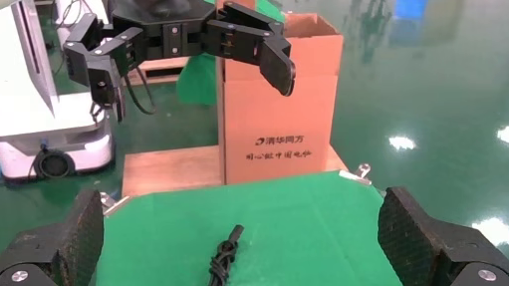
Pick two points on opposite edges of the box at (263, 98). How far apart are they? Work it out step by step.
True span ≈ 40.4 cm
Endpoints: (218, 100), (335, 96)
Span in the image = √((335 − 218)² + (100 − 96)²) = 117 px
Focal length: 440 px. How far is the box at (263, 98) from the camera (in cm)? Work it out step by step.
Distance from the camera = focal length × true span / span in the image = 440 × 40.4 / 117 = 151.9 cm
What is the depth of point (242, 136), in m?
1.553
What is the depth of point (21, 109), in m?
2.042
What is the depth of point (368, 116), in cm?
231.6
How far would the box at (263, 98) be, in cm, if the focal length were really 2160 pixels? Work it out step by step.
Distance from the camera = focal length × true span / span in the image = 2160 × 40.4 / 117 = 745.8 cm
